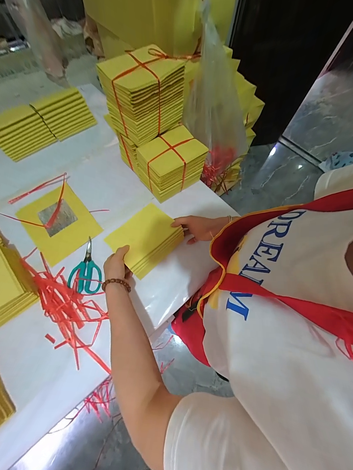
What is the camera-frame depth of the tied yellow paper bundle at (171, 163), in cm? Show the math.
Opposite edges: (141, 181), (203, 144)
Actual span across the view ≈ 21.6 cm
Span in pixels = √((203 - 141)² + (181 - 144)²) = 72 px
Focal length ≈ 180 px
Distance = focal length × actual span / span in pixels = 180 × 21.6 / 72 = 54.0 cm
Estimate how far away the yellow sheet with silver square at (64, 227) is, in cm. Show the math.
Opposite edges: (41, 197), (78, 249)
Actual span across the view ≈ 18.9 cm
Span in pixels = √((78 - 41)² + (249 - 197)²) = 64 px
Distance = focal length × actual span / span in pixels = 180 × 18.9 / 64 = 53.2 cm
